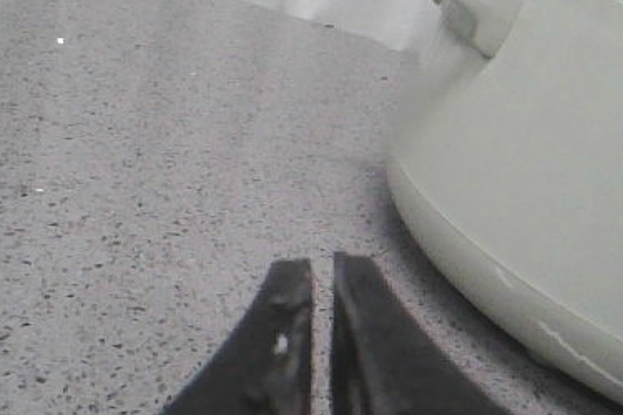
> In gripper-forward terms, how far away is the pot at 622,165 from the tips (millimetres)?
137mm
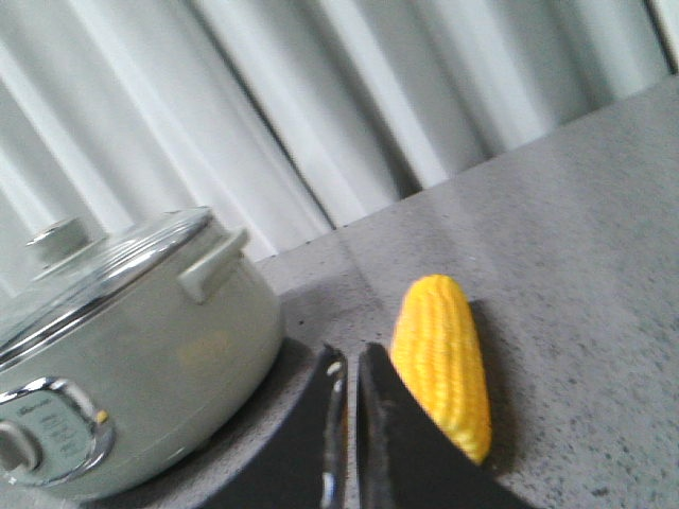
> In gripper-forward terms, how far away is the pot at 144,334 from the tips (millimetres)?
215mm
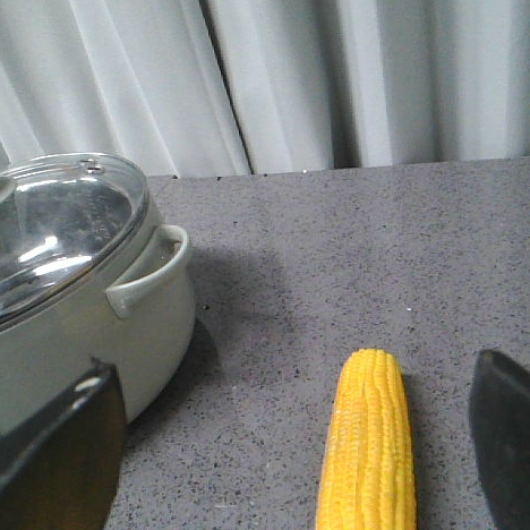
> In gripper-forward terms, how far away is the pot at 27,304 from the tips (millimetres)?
189mm
